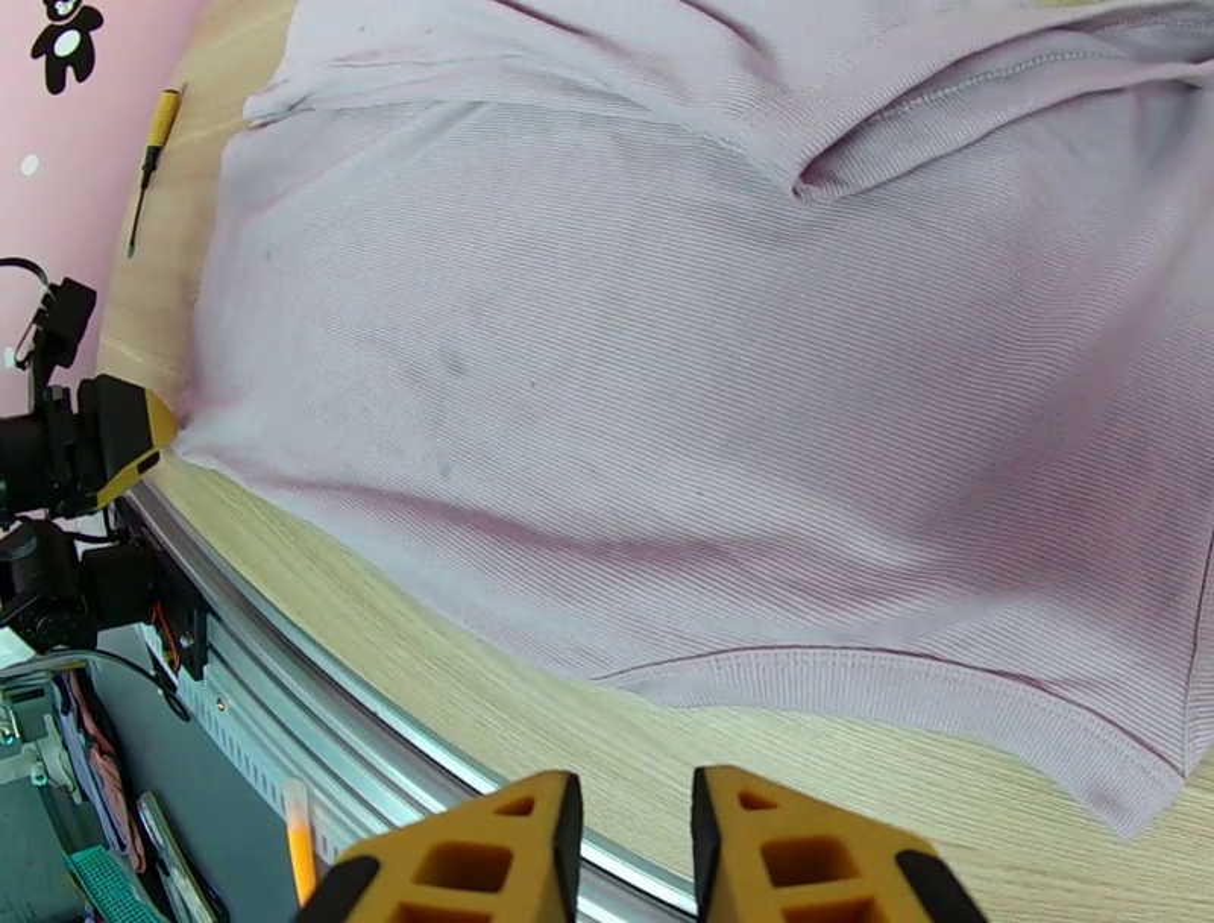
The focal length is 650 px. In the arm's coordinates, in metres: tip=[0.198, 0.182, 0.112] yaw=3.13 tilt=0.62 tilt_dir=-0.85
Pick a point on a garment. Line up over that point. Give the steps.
Garment: pixel (744, 354)
Spot straight below the gripper: (790, 632)
Offset right in the image ≈ -0.014 m
Offset up in the image ≈ 0.083 m
Image right, in the arm's axes = (cos(yaw), sin(yaw)) = (cos(3.13), sin(3.13)) = (-1.000, 0.012)
Image up, in the arm's axes = (-sin(yaw), cos(yaw)) = (-0.012, -1.000)
Move = offset right * image right + offset up * image up = -0.014 * (-1.000, 0.012) + 0.083 * (-0.012, -1.000) = (0.013, -0.083) m
New position = tip + move = (0.198, 0.182) + (0.013, -0.083) = (0.211, 0.099) m
Distance to move = sqrt(0.013^2 + (-0.083)^2) = 0.084 m
Lined up before the move (within 0.02 m)? 0.084 >= 0.02, so no
